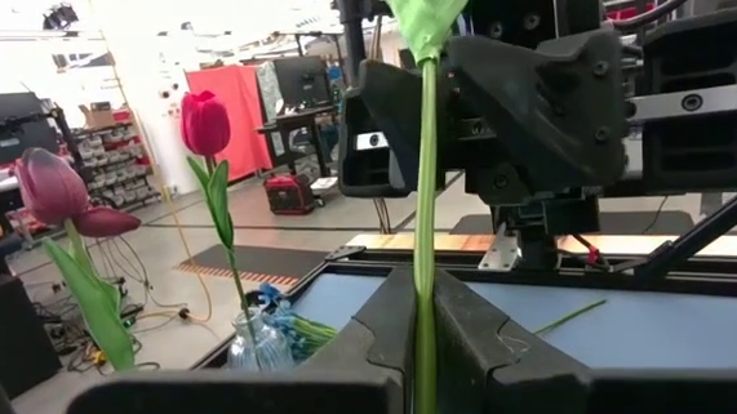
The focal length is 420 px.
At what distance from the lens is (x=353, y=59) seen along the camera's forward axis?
103.9cm

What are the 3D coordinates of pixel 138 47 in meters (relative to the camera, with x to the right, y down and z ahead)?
(-2.690, -1.875, 4.950)

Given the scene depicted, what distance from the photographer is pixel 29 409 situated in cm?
198.6

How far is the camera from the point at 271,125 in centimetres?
432.8

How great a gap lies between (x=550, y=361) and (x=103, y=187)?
570.4cm

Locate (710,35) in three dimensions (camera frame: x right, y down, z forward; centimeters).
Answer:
(12.5, -6.3, 14.8)

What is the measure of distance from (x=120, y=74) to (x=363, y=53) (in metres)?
4.961

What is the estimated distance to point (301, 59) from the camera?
398.6cm

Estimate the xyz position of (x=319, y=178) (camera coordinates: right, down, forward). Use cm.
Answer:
(-54.5, -31.7, 470.4)

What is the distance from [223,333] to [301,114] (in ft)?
7.968

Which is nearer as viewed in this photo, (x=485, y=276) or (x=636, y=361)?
(x=636, y=361)

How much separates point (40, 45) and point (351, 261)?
534.6 cm

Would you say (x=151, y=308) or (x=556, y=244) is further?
(x=151, y=308)

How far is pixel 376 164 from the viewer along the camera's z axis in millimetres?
238

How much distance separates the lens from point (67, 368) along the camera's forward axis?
7.433 ft

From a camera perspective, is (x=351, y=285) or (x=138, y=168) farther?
(x=138, y=168)

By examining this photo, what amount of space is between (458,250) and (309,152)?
4.270 metres

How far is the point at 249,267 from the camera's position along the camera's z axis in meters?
3.109

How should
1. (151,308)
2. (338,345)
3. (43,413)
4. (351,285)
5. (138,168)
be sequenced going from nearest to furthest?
(338,345) < (351,285) < (43,413) < (151,308) < (138,168)

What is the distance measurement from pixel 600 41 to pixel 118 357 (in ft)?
0.982

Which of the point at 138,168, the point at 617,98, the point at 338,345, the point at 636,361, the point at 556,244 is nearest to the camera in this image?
the point at 338,345

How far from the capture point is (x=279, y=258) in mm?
3165

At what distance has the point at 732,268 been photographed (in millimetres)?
516
